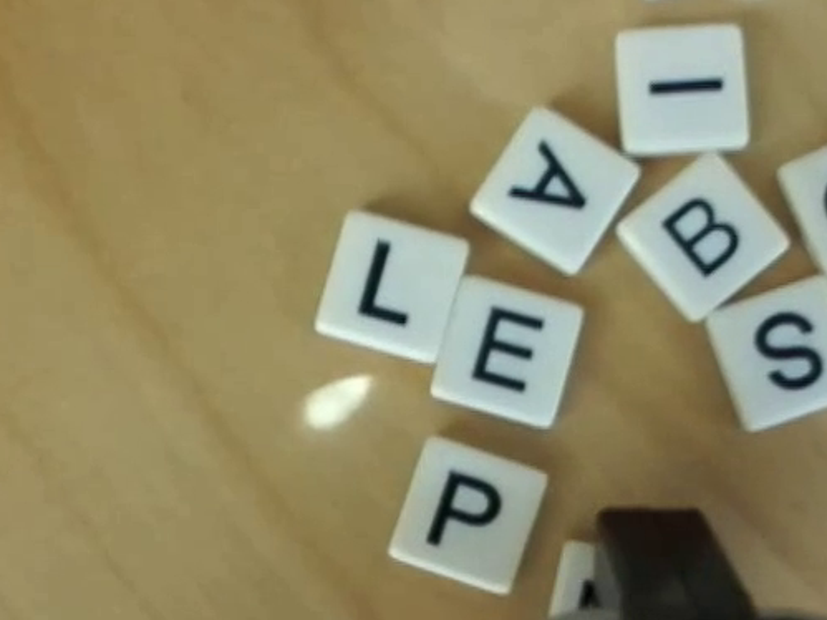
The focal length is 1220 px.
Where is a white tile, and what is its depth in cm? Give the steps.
Location: (554, 191)
Opposite edges: (520, 246), (589, 134)
Span in pixels = sqrt((589 - 520)^2 + (246 - 134)^2) = 132 px
Real span: about 1.9 cm
Depth = focal length * real span / span in pixels = 1220 * 1.9 / 132 = 17.6 cm
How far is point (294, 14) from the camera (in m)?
0.18
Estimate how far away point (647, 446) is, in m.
0.18
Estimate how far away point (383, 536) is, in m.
0.18
